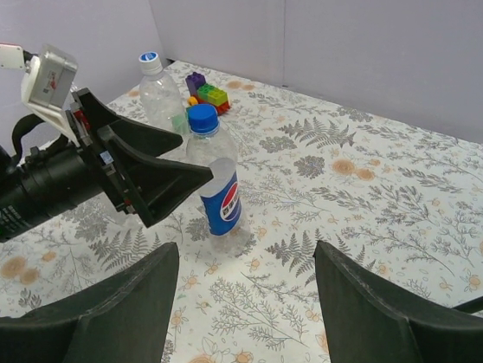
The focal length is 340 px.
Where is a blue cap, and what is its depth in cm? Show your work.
Pixel: (202, 115)
Opposite edges: (200, 104), (206, 133)
Size in pixels = √((206 − 200)² + (133 − 104)²) = 30 px
True size ≈ 3.1 cm
Distance from the camera = focal length × true size ÷ size in pixels = 340 × 3.1 ÷ 30 = 35.1 cm
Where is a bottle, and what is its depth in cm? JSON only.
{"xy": [211, 146], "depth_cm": 36.6}
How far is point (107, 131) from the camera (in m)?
0.267
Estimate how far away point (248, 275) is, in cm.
48.5
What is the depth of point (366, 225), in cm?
52.3
